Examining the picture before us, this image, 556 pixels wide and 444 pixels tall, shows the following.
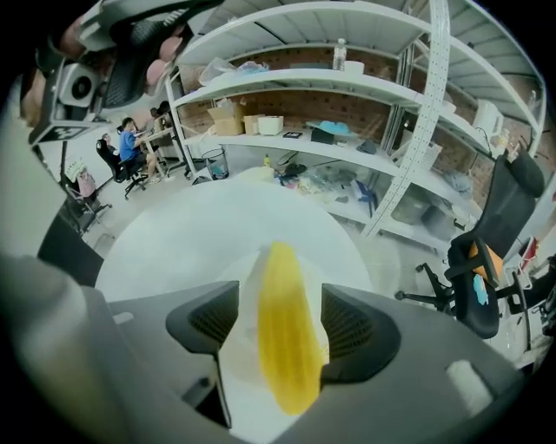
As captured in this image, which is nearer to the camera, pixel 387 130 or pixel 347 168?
pixel 387 130

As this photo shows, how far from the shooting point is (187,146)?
1210 millimetres

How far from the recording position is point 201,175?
1361 mm

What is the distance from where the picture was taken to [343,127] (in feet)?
2.19

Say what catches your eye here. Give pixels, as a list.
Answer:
- cob (287,334)
- white plate (236,351)

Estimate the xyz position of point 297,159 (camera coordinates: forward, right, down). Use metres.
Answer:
(1.350, 0.190, -0.655)

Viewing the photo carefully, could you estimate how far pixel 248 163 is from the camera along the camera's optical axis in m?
1.51

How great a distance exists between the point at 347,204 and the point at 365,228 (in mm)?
235

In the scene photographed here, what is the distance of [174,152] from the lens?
2.20m

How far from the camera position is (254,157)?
154.9cm

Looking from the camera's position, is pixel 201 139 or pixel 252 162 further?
pixel 252 162

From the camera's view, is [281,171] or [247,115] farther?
[281,171]

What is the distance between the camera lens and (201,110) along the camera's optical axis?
4.645 feet

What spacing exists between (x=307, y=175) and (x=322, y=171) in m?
0.15

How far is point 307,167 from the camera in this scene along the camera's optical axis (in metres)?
1.31

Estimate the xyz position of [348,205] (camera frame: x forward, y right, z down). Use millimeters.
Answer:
(955, 537, -116)

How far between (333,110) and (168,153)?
3.40 meters

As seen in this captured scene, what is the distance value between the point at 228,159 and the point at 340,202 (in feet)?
4.95
